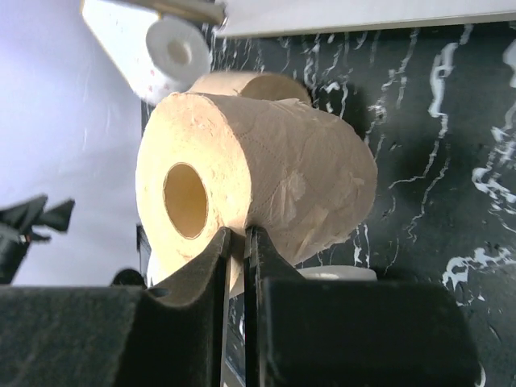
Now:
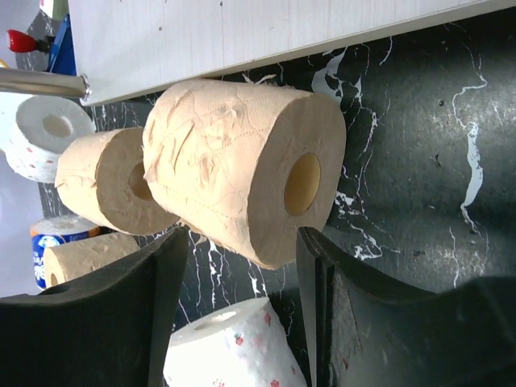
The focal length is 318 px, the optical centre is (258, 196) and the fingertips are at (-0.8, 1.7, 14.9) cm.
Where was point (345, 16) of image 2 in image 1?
out of view
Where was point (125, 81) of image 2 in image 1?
[270, 17]
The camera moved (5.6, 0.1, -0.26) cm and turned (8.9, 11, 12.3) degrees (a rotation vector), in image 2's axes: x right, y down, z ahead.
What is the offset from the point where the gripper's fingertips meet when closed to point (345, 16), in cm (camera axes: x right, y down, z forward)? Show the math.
Match in image 1: out of view, so can't triangulate
Depth ≈ 15.2 cm
Right of the camera = (x − centre x) × depth ÷ focal length = (345 − 258) × 15.2 ÷ 318 = 4.2 cm
Down from the camera = (y − centre y) × depth ÷ focal length = (16 − 196) × 15.2 ÷ 318 = -8.6 cm
Offset = (right, down, depth) − fingertips = (4.2, -8.6, 15.2) − (-0.8, 1.7, 14.9) = (5.0, -10.3, 0.3) cm
Between the fingers? no
